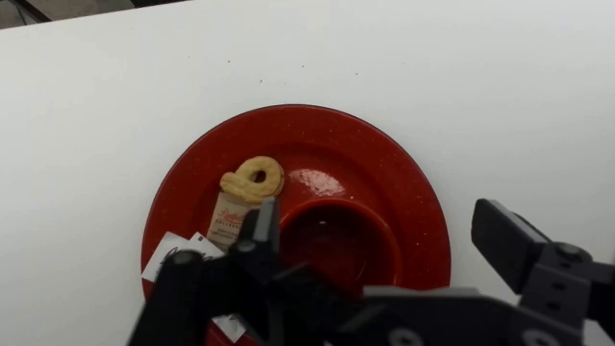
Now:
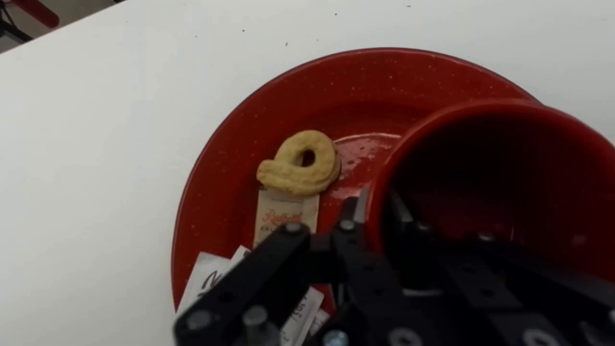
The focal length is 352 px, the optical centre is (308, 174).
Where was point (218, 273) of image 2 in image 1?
[178, 248]
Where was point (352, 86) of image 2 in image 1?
[303, 131]
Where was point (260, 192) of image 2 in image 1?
[220, 193]
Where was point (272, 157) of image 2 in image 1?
[234, 171]
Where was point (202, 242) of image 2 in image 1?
[169, 224]
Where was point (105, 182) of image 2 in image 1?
[94, 160]
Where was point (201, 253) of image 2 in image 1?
[167, 232]
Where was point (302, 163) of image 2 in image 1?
[256, 179]
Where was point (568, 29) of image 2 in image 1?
[458, 120]
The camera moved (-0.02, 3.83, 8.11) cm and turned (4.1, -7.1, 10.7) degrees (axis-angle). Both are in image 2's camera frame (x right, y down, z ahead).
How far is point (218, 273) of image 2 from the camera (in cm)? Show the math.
In image 1: (178, 248)
Lens distortion: small
Without the rotation = (178, 248) rotated by (-4.1, 7.1, -10.7) degrees = (241, 290)
Shift in x = 241 - 218 = 23 px
Pixels from centre = 241 - 308 = -67 px
Depth = (focal length · move right - pixels from centre · move ahead) / shift = (352 · (-0.02) - (-67) · 8.11) / 23 = (-7.04 - (-543.37)) / 23 = 536.33 / 23 = 23.3 cm
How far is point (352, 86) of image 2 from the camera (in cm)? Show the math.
In image 1: (303, 131)
Lens distortion: small
Without the rotation = (303, 131) rotated by (-4.1, 7.1, -10.7) degrees = (341, 154)
Shift in y = 154 - 86 = 68 px
Pixels from centre = 154 - 174 = -20 px
Depth = (focal length · move down - pixels from centre · move ahead) / shift = (352 · 3.83 - (-20) · 8.11) / 68 = (1348.16 - (-162.2)) / 68 = 1510.36 / 68 = 22.2 cm
